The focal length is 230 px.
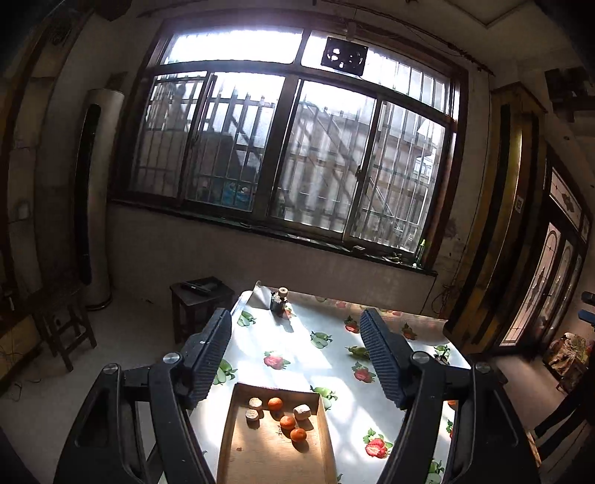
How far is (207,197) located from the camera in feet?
5.22

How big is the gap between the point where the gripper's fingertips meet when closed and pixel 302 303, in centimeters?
78.8

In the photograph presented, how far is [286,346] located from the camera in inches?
26.19

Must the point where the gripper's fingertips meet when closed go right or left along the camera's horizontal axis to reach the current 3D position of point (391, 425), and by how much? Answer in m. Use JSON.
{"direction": "right", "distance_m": 0.238}

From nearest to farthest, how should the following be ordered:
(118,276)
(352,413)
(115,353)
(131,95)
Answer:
(352,413), (115,353), (131,95), (118,276)

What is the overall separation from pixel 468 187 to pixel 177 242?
2.21 meters

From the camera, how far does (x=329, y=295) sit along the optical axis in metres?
1.57

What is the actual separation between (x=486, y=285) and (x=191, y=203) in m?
2.25

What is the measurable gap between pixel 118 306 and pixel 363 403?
1.99m

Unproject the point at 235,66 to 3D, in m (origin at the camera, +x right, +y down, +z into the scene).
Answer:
(-0.449, -1.369, 1.244)

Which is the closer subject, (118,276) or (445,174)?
(445,174)

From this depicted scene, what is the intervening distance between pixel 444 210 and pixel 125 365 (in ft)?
7.97

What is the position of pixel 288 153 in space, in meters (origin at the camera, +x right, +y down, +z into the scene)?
(-0.052, -0.670, 1.477)

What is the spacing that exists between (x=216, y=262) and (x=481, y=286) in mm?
1928

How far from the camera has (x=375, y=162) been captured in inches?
56.79

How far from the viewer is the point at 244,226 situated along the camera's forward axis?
148.7cm

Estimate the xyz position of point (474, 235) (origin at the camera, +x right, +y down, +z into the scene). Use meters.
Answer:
(1.375, -0.116, 1.367)

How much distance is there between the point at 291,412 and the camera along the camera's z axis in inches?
16.93

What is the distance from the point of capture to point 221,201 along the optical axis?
62.97 inches

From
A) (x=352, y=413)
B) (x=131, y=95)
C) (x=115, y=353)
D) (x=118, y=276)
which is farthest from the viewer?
(x=118, y=276)

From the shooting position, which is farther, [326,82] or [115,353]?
[326,82]

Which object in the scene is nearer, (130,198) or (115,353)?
(115,353)

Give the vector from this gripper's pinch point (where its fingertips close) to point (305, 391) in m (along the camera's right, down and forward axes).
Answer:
(0.022, 0.295, 0.331)

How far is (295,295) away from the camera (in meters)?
0.91

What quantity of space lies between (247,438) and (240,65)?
6.542ft

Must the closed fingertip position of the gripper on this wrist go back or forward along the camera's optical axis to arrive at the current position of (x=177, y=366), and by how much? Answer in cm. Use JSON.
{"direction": "back", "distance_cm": 5.6}

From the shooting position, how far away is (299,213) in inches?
62.87
